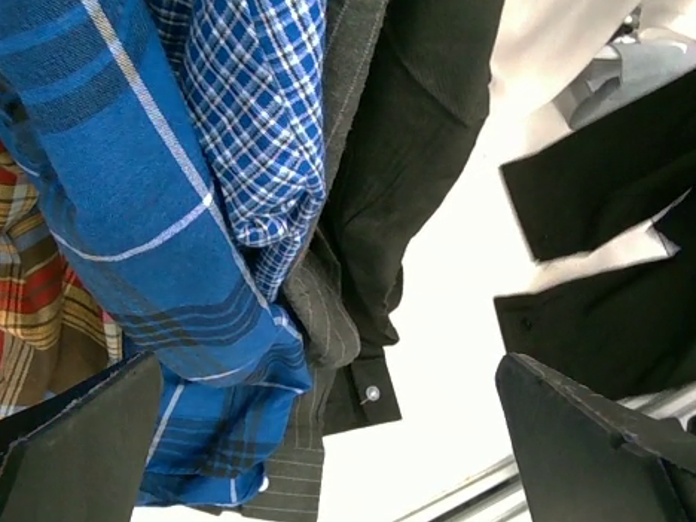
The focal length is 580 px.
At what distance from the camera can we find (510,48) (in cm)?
52.4

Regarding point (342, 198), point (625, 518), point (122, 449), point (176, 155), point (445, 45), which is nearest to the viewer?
point (625, 518)

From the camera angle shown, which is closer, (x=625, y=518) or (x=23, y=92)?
(x=625, y=518)

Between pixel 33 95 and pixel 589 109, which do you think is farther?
pixel 589 109

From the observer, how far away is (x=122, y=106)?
13.6 centimetres

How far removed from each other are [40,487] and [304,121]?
107mm

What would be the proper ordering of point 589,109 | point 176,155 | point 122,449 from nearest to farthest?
point 122,449, point 176,155, point 589,109

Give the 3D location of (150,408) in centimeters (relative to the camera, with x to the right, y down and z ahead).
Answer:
(-4.8, 3.6, 13.8)

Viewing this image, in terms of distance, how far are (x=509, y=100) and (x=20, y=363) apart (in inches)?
17.88

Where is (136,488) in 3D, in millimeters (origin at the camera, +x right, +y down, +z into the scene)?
(-48, 51, 127)

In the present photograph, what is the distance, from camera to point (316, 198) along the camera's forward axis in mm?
191

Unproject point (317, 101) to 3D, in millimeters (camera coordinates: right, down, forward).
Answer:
(-8, -42, 156)

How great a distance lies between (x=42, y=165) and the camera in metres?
0.161

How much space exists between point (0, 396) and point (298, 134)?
25.9cm

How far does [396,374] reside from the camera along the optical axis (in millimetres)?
498

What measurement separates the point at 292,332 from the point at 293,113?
0.177 m

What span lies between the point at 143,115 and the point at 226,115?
25mm

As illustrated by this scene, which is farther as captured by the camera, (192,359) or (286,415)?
(286,415)

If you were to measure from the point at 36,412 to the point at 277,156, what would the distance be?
9.0 centimetres

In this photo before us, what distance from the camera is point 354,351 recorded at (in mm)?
367

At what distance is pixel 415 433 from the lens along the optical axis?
0.485 m

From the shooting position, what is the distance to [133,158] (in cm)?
14.6

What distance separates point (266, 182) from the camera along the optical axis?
0.547ft
